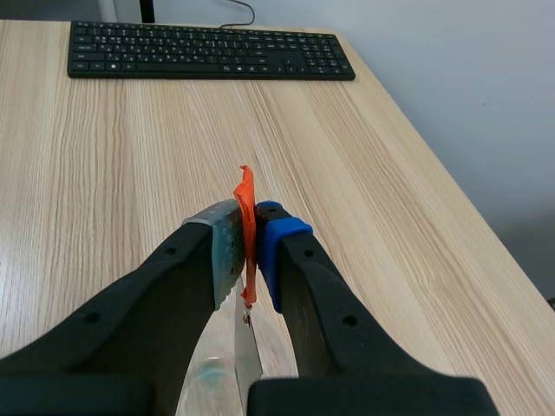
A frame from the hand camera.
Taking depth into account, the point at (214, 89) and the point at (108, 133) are 0.155 m apart.
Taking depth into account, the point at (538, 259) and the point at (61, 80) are 1.004 m apart.
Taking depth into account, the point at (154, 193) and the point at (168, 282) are 0.294 m apart.
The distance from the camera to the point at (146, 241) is 0.317 m.
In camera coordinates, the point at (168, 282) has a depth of 0.078 m.
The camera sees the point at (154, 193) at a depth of 0.350 m.
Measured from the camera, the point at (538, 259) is 0.794 m away.
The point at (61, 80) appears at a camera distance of 0.424 m.
